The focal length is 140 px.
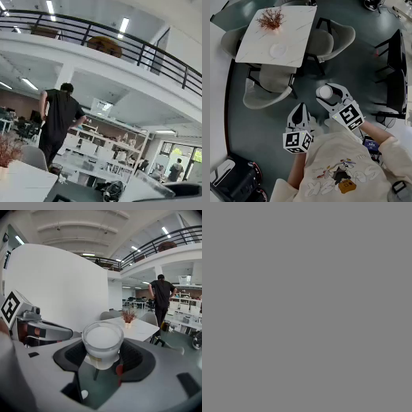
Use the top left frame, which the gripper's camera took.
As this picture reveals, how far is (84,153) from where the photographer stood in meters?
2.643

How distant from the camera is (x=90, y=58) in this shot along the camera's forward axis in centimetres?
295.4

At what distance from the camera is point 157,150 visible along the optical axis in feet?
16.658

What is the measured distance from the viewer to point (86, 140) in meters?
2.768

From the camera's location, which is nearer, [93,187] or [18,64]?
[93,187]

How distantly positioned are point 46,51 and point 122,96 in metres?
2.279

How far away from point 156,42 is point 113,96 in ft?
8.493

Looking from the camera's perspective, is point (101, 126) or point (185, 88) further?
point (101, 126)

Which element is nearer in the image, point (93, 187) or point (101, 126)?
point (93, 187)

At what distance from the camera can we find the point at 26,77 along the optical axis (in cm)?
465.2

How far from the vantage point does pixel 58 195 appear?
823 mm

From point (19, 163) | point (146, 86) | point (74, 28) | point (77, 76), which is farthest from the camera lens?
point (77, 76)

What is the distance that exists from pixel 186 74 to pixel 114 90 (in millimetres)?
1953

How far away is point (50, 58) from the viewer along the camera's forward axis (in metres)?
2.880

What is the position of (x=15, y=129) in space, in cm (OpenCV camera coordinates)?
(-359.3, 101.6, 506.1)

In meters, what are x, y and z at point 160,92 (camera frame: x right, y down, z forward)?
(1.341, -0.245, 3.119)

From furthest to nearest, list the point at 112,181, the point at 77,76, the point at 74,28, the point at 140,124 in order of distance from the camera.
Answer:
the point at 140,124 > the point at 77,76 > the point at 74,28 > the point at 112,181

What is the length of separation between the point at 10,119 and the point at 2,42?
2850 millimetres

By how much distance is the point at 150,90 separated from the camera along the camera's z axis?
10.110 feet

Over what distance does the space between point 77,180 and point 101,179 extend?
1.833ft

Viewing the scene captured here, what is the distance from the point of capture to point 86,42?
331.5 centimetres

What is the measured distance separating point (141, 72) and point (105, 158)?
1.987m

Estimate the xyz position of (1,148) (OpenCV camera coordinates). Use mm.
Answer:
(-479, 200, 526)
